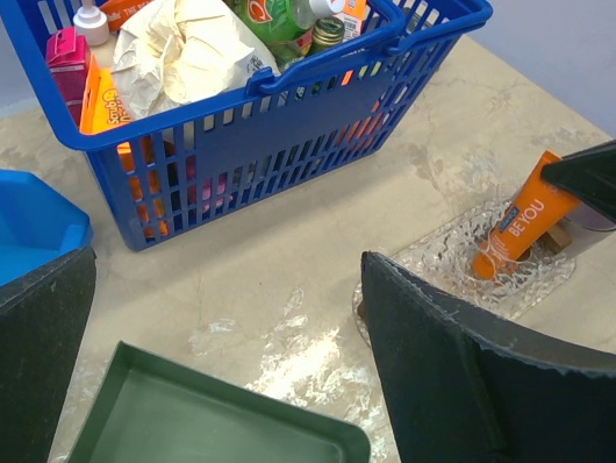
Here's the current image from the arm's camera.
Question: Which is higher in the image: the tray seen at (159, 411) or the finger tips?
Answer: The finger tips are higher in the image.

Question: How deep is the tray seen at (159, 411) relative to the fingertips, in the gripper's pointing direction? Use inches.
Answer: The tray seen at (159, 411): 1 in.

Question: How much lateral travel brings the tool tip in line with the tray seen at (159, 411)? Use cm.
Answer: About 7 cm to the left.

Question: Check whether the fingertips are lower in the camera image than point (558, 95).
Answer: Yes.

